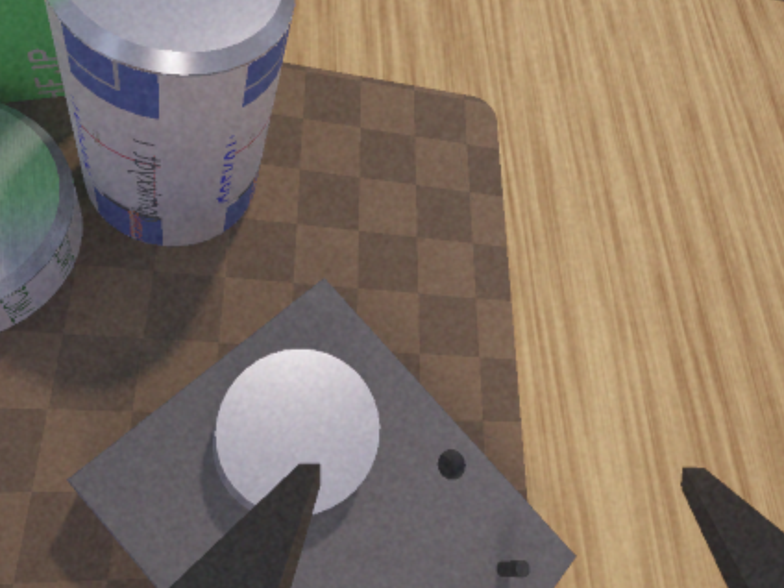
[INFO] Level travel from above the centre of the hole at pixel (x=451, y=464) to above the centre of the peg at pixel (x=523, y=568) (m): 0.038m
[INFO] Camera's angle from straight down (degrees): 25 deg
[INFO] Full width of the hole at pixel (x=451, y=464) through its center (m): 0.010m
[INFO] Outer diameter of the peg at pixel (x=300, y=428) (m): 0.050m
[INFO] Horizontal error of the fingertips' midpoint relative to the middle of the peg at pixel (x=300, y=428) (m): 0.040m
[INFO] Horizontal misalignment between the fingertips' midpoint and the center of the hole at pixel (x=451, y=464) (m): 0.026m
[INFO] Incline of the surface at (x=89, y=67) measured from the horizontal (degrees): 90 deg
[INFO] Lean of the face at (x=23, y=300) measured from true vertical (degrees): 0 deg
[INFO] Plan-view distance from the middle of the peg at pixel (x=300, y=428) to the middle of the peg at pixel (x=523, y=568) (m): 0.084m
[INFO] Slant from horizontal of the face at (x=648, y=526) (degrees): 0 deg
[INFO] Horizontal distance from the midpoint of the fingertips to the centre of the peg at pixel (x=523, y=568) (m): 0.044m
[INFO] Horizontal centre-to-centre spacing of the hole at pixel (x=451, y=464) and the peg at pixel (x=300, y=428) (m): 0.056m
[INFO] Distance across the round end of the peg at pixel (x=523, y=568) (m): 0.005m
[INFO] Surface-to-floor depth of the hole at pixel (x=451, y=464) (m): 0.014m
